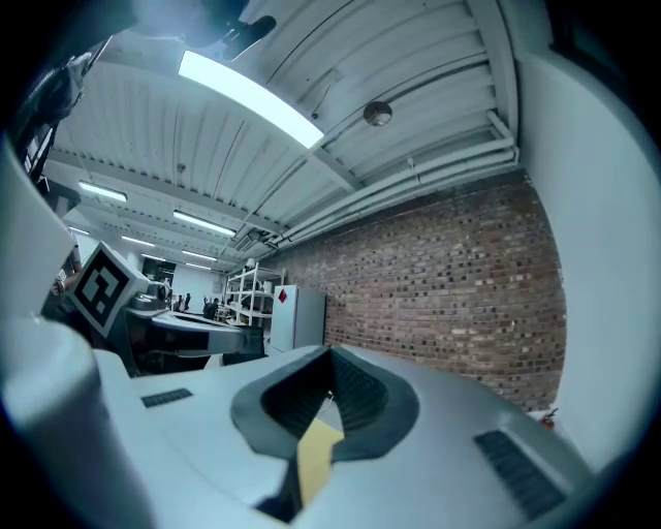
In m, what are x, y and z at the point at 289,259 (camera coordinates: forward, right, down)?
(3.195, -0.881, -0.144)

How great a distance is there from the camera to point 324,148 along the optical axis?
1.430m

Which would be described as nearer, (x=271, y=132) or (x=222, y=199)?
(x=271, y=132)

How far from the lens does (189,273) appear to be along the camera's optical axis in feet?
14.991

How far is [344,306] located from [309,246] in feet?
4.399

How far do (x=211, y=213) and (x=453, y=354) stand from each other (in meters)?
4.132

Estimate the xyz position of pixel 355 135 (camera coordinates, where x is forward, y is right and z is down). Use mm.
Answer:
(1265, 235, -1287)

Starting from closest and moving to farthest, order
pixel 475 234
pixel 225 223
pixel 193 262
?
pixel 475 234, pixel 225 223, pixel 193 262

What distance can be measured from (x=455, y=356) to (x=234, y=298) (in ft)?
18.024

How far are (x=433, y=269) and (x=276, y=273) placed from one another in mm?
2640

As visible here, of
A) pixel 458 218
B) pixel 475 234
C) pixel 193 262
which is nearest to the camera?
pixel 475 234

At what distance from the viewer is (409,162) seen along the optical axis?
120.1 centimetres

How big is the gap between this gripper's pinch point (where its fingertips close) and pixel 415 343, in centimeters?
159.5

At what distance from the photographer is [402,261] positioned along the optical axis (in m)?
1.583

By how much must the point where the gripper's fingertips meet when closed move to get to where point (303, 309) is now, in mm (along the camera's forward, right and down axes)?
(1727, -340, 462)

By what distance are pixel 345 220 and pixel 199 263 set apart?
5.342 meters

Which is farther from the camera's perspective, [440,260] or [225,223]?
[225,223]

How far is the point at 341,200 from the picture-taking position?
1.802 metres

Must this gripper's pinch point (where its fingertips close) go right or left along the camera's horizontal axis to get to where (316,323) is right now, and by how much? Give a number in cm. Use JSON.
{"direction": "left", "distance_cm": 19.5}

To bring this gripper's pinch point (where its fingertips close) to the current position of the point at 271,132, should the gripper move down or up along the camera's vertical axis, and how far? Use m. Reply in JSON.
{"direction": "up", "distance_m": 1.285}

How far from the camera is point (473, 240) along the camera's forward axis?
1123 mm

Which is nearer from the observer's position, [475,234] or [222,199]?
[475,234]

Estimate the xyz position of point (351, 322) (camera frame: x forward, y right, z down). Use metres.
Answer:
(1.859, 0.244, 0.693)

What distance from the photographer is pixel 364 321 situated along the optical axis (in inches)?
68.67

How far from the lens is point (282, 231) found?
9.914 feet

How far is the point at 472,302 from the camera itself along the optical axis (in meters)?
1.049

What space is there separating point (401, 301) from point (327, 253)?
1.325m
